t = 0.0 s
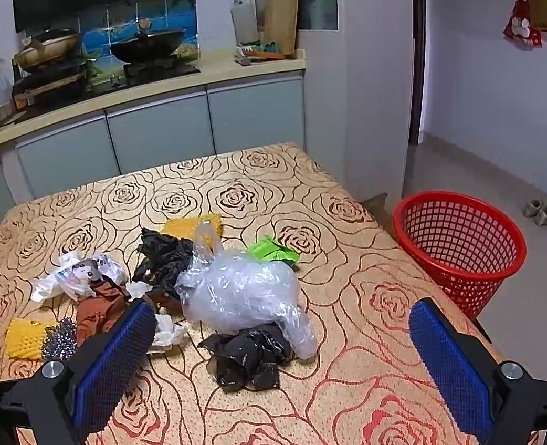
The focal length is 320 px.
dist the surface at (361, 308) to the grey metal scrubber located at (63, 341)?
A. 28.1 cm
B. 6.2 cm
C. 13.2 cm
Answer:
A.
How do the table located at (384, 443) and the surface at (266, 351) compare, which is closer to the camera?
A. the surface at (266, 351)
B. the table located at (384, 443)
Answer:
B.
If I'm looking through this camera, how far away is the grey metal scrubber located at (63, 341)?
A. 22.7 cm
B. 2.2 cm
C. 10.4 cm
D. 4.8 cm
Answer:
A.
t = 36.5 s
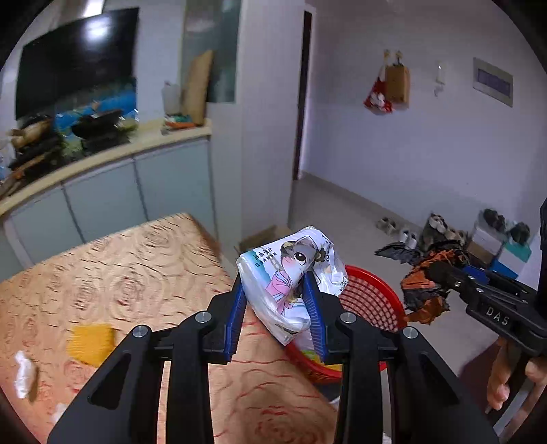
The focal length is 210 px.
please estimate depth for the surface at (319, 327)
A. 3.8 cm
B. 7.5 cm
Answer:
B.
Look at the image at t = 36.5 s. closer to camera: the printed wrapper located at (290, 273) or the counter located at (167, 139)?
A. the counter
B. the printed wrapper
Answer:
B.
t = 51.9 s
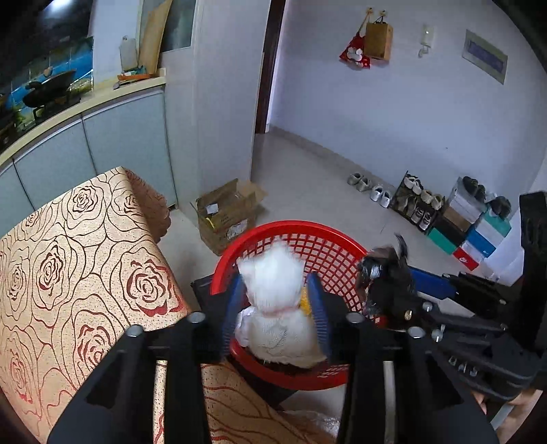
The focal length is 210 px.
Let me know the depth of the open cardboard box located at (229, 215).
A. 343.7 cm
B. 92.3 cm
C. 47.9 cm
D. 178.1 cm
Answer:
B.
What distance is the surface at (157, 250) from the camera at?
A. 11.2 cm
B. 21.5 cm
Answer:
B.
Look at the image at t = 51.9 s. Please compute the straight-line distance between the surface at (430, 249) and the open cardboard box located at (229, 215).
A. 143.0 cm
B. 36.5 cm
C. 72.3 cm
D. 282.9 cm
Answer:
A.
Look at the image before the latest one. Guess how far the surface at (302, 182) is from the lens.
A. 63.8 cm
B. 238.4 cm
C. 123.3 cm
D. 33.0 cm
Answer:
B.
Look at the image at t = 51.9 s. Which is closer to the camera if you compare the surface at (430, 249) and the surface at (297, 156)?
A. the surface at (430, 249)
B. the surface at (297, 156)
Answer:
A.
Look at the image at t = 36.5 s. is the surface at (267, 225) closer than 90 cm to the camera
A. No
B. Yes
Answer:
A.
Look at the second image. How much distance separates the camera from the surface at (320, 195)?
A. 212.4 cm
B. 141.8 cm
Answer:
A.
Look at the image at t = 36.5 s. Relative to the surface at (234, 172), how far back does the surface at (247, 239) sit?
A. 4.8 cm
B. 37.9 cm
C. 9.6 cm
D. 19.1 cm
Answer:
D.
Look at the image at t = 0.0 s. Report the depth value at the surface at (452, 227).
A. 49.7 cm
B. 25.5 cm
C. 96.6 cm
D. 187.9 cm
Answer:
A.
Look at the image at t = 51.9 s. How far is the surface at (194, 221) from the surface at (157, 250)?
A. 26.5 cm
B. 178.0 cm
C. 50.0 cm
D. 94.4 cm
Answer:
D.
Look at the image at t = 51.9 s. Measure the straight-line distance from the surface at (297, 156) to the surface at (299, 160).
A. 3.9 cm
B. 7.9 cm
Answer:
B.
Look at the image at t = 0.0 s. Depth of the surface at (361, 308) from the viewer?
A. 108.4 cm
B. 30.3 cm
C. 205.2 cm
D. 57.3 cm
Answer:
B.
